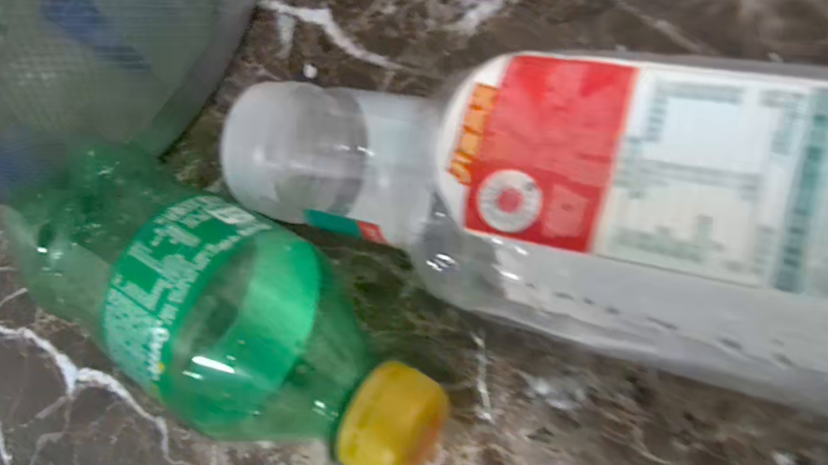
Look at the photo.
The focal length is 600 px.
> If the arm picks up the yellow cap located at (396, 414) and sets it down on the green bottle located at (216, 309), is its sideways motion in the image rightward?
no
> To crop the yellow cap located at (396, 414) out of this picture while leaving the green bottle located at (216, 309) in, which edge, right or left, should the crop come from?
right
